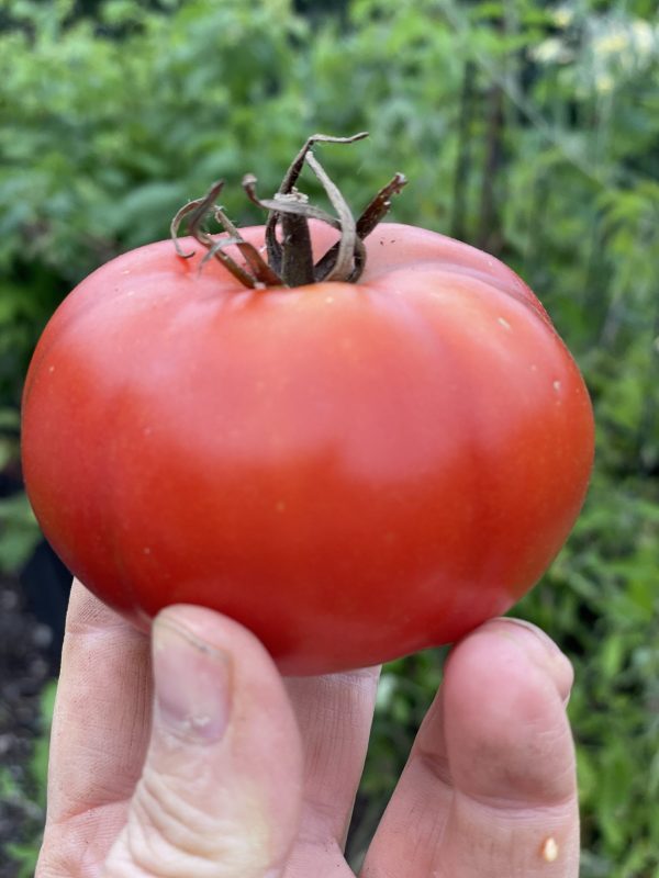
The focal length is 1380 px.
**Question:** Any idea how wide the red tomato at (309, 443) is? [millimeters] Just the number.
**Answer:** 90

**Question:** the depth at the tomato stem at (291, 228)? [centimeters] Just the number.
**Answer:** 23.5

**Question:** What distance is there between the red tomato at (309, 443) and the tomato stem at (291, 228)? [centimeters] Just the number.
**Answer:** 4.3

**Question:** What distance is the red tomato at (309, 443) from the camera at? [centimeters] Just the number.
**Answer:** 21.2

